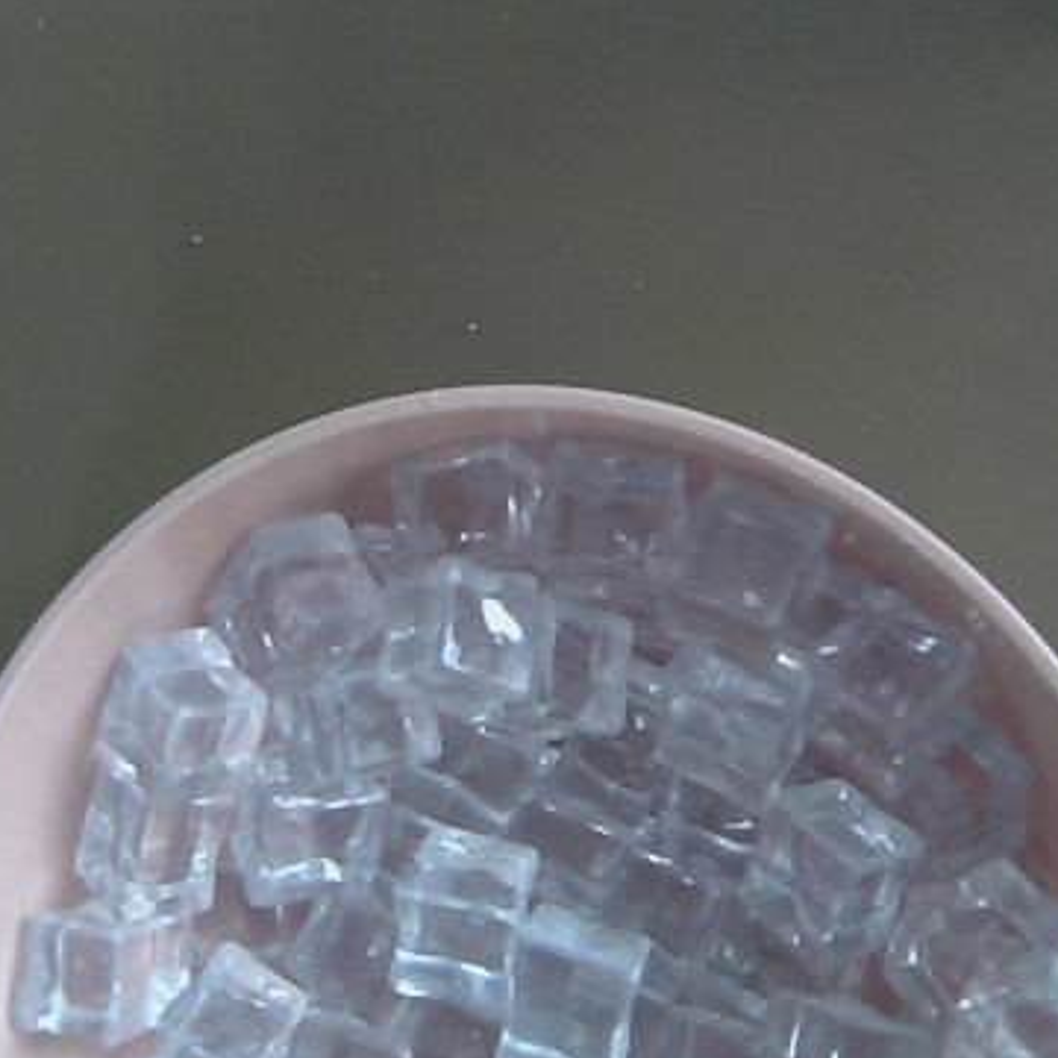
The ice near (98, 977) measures 0.030 m across.
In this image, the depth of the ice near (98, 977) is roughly 0.239 m.
